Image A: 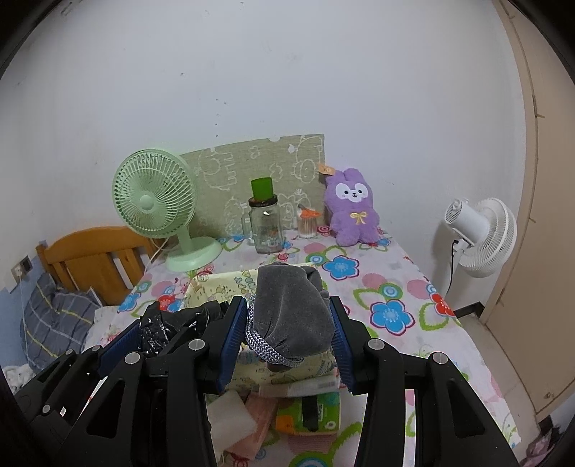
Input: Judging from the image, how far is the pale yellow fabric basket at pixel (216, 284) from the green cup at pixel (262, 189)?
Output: 261 millimetres.
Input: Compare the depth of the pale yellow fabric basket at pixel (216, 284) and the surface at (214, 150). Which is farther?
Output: The surface at (214, 150).
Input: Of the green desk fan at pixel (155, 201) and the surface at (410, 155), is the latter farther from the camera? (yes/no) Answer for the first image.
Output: Yes.
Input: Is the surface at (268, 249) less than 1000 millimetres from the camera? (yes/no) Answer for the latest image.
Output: Yes.
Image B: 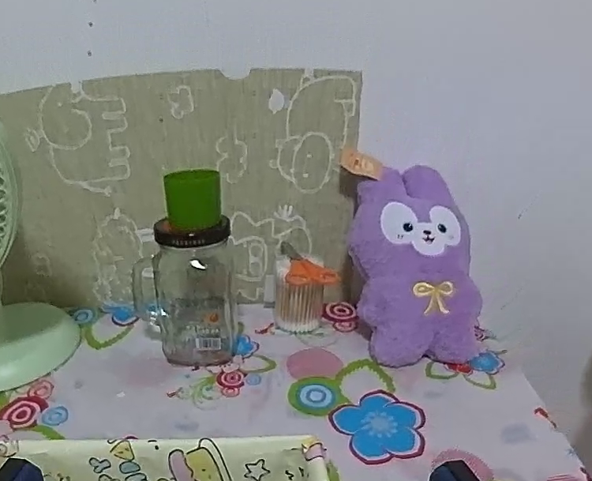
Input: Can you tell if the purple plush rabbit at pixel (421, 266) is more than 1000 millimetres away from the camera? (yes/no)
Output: No.
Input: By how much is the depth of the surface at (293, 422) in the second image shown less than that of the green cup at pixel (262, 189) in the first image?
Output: 114 millimetres.
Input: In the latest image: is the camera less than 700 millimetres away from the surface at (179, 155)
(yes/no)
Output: Yes.
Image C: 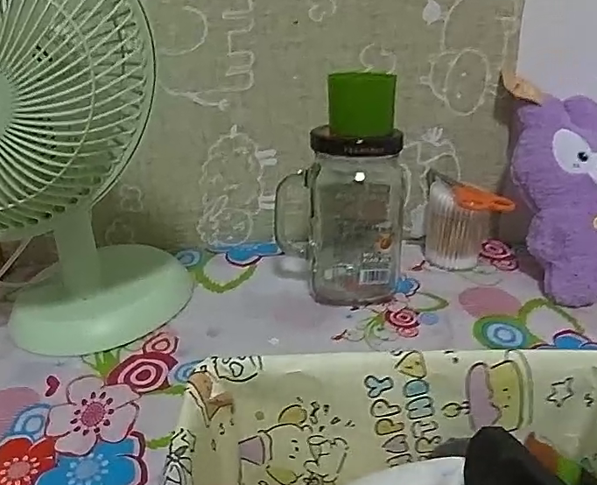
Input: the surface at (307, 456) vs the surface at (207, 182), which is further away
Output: The surface at (207, 182).
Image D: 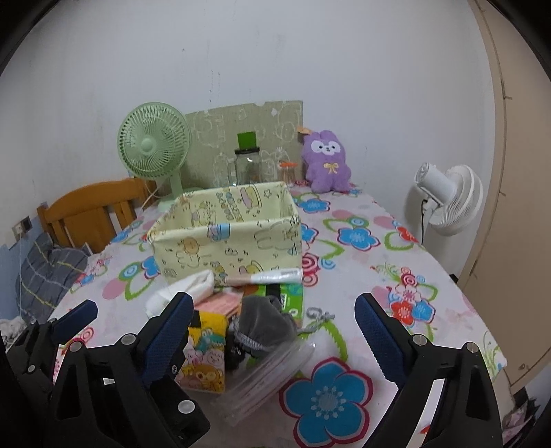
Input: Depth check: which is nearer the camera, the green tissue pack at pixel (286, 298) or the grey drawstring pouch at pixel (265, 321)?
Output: The grey drawstring pouch.
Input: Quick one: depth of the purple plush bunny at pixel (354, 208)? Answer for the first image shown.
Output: 538 millimetres.
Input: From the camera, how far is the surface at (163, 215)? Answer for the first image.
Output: 422 millimetres.
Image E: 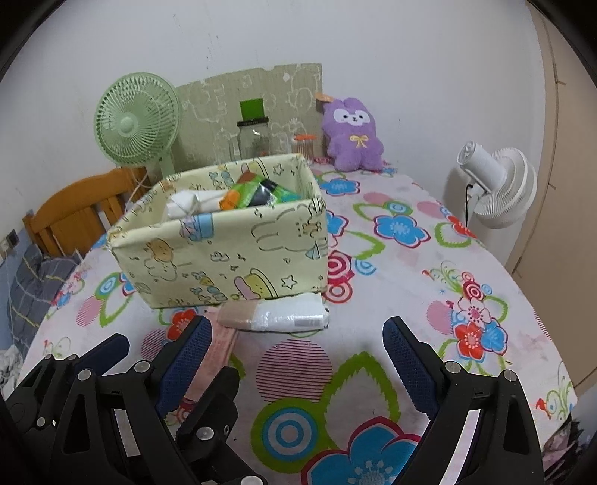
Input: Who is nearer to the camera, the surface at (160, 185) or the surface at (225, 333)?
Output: The surface at (225, 333).
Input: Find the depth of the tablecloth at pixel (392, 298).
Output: 201 millimetres.
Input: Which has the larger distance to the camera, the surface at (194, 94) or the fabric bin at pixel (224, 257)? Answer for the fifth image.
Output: The surface at (194, 94).
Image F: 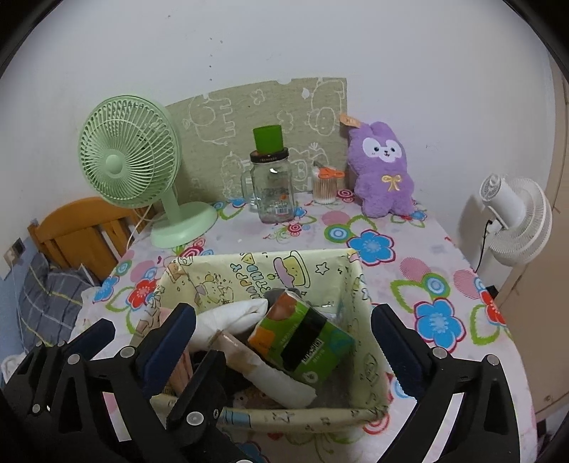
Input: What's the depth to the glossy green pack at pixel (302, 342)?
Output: 157 millimetres.
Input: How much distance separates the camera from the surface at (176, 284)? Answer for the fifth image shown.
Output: 184 millimetres.
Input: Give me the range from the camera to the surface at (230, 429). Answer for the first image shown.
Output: 173 millimetres.
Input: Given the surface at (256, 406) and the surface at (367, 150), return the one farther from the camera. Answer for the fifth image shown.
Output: The surface at (367, 150).
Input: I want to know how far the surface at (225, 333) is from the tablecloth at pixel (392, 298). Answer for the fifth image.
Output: 153 millimetres.
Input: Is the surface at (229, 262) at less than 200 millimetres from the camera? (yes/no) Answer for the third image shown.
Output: No.
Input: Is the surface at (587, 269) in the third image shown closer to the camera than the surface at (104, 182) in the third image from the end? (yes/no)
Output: Yes.
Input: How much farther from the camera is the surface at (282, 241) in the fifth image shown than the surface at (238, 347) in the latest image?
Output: 25 millimetres.
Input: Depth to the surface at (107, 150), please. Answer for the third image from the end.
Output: 606 millimetres.
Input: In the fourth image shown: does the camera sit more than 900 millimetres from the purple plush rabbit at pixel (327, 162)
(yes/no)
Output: No.
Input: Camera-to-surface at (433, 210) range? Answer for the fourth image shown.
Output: 614 millimetres.
